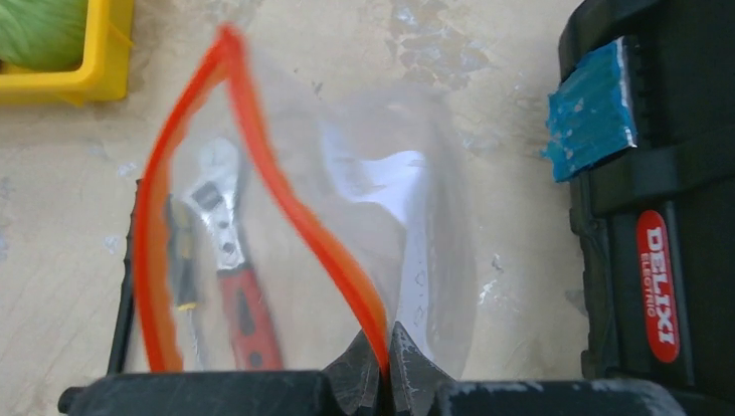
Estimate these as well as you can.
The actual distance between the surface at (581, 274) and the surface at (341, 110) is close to 25.6 cm.
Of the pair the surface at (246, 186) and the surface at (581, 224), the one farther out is the surface at (246, 186).
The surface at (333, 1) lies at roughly 42.8 cm from the camera.
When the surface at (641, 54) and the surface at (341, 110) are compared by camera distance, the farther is the surface at (341, 110).
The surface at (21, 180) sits 42.3 cm from the camera.
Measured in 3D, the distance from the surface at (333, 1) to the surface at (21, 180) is 33.9 cm.
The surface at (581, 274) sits 35.6 cm from the camera.
